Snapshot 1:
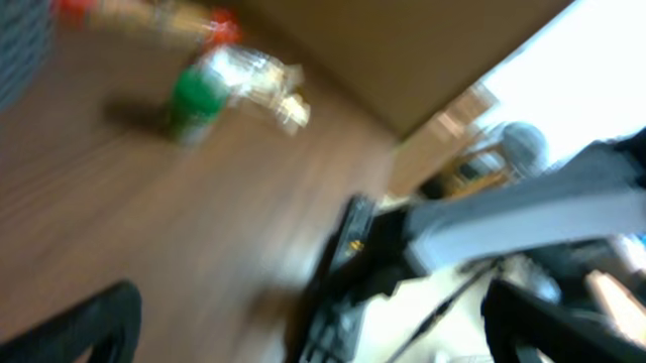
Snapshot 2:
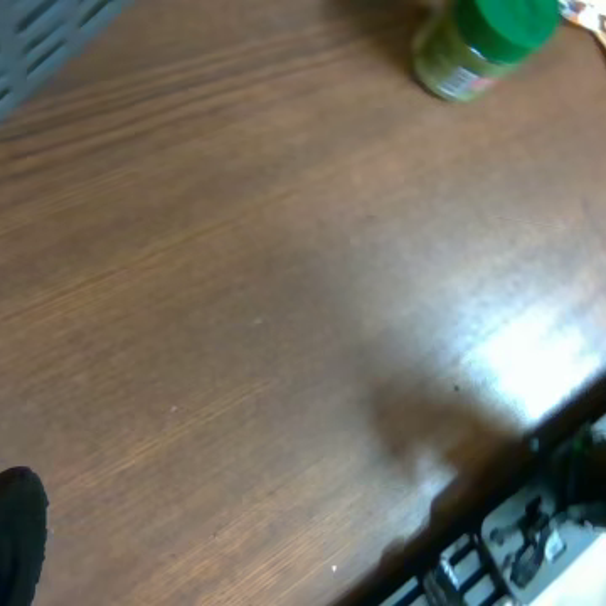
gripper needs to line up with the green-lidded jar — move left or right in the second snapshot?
right
